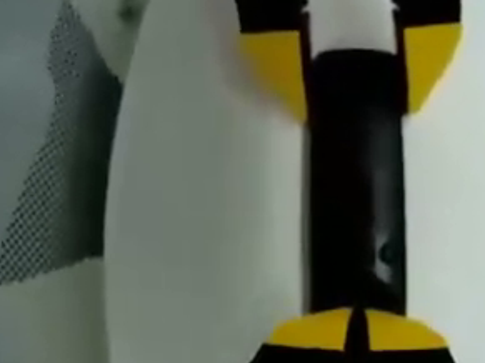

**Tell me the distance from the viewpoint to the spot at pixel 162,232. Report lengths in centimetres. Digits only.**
16.4

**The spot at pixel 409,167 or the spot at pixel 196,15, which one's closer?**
spot at pixel 409,167

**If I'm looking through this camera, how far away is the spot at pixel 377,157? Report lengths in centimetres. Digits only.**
12.5

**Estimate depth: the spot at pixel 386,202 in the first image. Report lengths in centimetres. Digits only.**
12.2

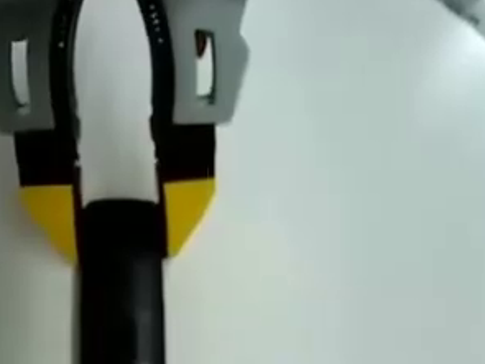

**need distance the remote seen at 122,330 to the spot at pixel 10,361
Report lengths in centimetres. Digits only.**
5.7

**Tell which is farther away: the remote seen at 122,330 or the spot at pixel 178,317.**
spot at pixel 178,317

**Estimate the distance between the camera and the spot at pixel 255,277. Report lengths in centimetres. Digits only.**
17.4

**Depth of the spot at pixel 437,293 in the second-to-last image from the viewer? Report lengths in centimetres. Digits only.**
12.5

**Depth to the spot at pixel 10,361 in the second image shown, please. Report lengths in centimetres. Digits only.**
11.3

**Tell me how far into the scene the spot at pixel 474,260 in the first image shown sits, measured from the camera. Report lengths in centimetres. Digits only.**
12.1

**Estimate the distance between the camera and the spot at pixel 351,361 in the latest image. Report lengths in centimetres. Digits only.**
17.2

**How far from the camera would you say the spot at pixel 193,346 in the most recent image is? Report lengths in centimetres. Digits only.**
14.7

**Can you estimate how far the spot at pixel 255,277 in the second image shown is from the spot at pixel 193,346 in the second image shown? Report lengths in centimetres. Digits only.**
4.8

